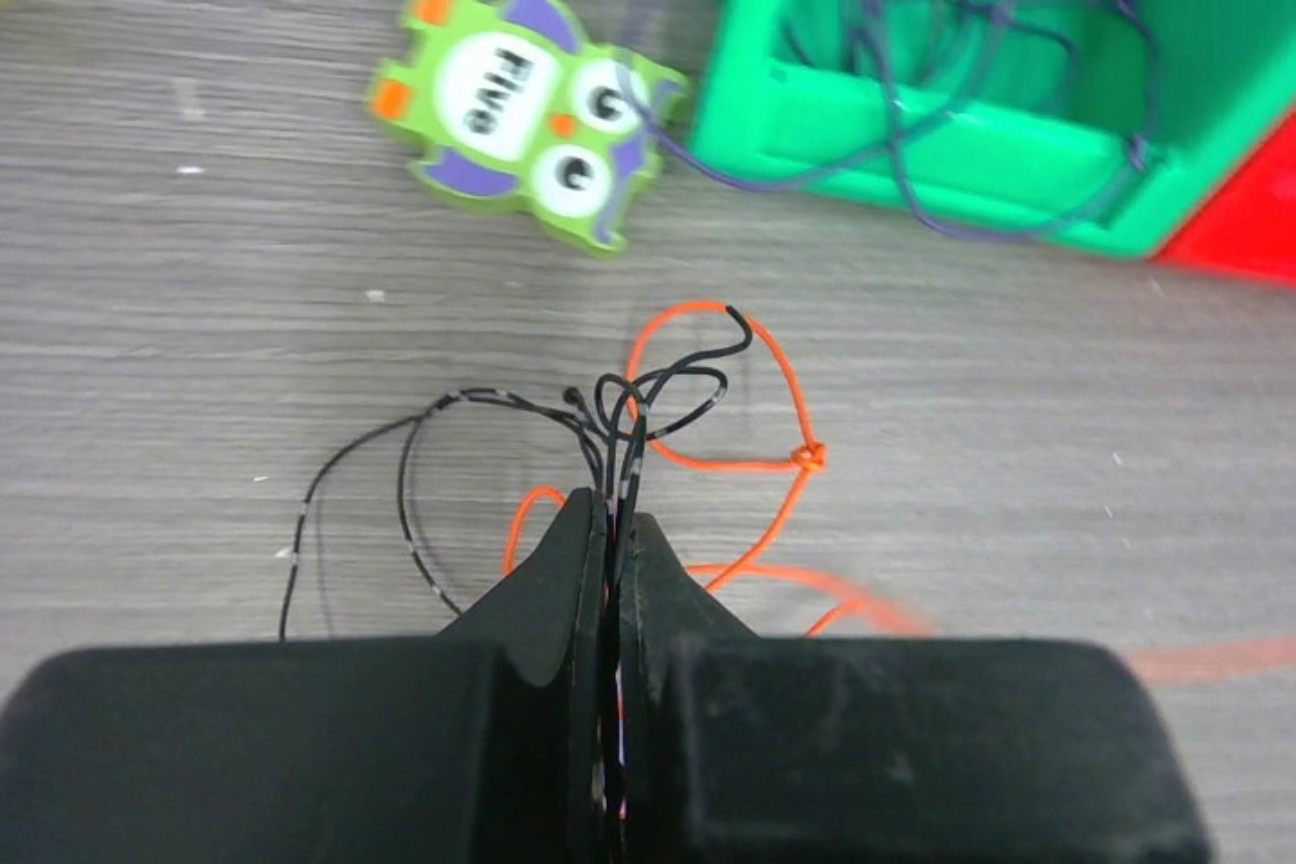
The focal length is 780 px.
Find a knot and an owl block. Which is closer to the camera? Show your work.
Knot: pixel (807, 458), depth ≈ 21.9 cm
Owl block: pixel (499, 98), depth ≈ 18.7 cm
Depths: 18.7 < 21.9
Closer to the camera: owl block
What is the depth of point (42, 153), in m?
0.194
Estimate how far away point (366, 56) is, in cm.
20.1
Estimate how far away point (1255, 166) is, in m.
0.173
